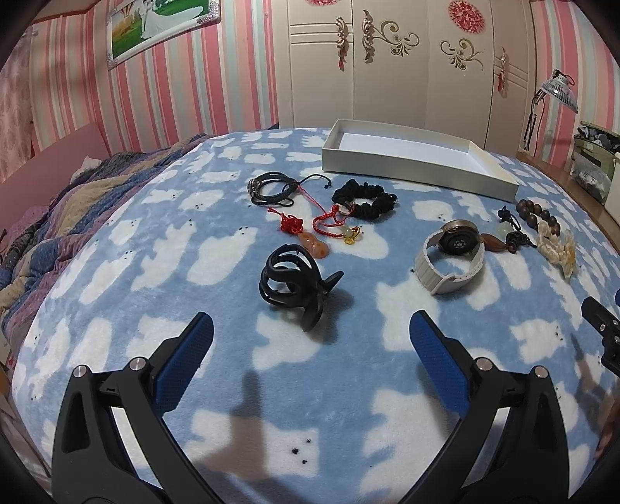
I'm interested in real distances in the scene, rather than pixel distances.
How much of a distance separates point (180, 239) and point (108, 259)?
0.10 m

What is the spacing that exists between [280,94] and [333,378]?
1.28 m

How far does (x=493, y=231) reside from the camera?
22.8cm

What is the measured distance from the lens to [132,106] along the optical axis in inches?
60.65

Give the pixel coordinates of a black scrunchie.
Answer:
(366, 202)

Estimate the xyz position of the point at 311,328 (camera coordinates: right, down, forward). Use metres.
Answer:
(0.001, 0.050, 0.144)

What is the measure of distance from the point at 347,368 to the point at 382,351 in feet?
0.08

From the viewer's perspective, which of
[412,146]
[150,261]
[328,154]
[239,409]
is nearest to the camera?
[239,409]

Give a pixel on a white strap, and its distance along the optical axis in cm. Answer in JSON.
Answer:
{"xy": [452, 258], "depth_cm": 19.8}

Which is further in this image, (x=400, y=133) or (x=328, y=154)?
(x=400, y=133)

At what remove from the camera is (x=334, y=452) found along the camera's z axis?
9.0cm

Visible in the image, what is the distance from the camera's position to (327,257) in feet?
0.67

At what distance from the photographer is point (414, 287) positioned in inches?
6.91

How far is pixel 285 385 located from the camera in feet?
0.40

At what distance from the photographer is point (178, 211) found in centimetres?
26.9

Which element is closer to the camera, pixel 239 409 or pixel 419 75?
pixel 239 409

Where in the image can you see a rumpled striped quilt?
[58, 217]

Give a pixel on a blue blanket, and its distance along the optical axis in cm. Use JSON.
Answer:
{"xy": [349, 368], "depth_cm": 13.0}

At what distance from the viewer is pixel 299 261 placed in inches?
6.13

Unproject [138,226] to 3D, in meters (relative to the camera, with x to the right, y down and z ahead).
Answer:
(-0.220, -0.027, 0.249)

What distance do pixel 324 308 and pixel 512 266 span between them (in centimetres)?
20.4
